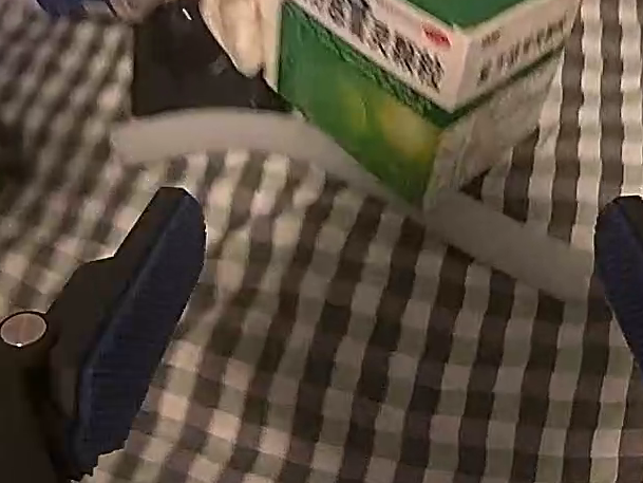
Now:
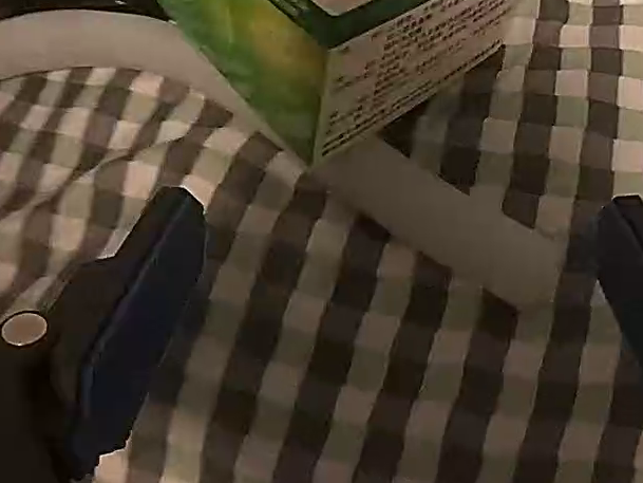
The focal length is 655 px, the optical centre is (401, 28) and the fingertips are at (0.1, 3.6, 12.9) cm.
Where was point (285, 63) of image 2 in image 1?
[410, 143]
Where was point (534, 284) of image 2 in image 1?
[573, 286]
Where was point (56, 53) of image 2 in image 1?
[198, 142]
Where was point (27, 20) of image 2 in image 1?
[175, 116]
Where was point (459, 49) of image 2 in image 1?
[513, 128]
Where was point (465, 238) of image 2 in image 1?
[524, 256]
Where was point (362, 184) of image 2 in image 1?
[449, 224]
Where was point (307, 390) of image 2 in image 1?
[422, 369]
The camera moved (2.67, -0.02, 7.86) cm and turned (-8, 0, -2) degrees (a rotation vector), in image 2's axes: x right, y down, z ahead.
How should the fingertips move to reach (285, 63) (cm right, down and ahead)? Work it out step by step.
Match in image 1: (410, 143)
Lens distortion: small
Corrected for the turn = (410, 143) rotated by (8, 0, 2) degrees = (407, 51)
Shift in x = 407 - 285 = 122 px
Pixels from centre = 407 - 401 = 6 px
Depth = (focal length × move right - pixels from centre × move ahead) / shift = (655 × 2.67 - 6 × 7.86) / 122 = (1748.85 - 47.16) / 122 = 1701.69 / 122 = 13.9 cm
Right of the camera = (x - centre x) × depth / focal length = (285 - 401) × 13.9 / 655 = -2.5 cm
Down from the camera = (y - centre y) × depth / focal length = (63 - 28) × 13.9 / 655 = 0.7 cm
From the fingertips = (right, down, depth) - fingertips = (-2.5, 0.7, 13.9) - (0.1, 3.6, 12.9) = (-2.6, -2.9, 1.0) cm
Would the fingertips close on that exact spot? no
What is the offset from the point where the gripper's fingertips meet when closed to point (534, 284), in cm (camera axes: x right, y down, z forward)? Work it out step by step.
Match in image 1: (573, 286)
Lens distortion: too large to triangulate
Depth ≈ 15.4 cm
Right of the camera ≈ 3.4 cm
Down from the camera ≈ 6.5 cm
From the fingertips = (right, down, depth) - fingertips = (3.4, 6.5, 15.4) - (0.1, 3.6, 12.9) = (3.3, 2.9, 2.5) cm
Would the fingertips close on that exact spot? no
